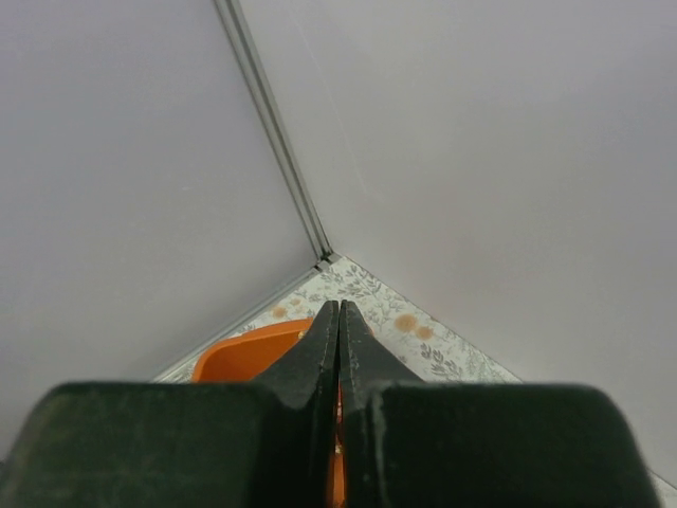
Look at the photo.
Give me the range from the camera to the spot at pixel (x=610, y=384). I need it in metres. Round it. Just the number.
0.45
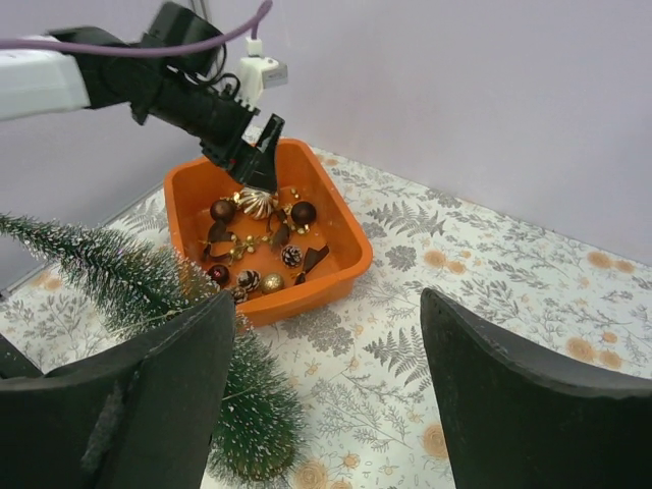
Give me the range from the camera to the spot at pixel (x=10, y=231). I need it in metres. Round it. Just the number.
0.25
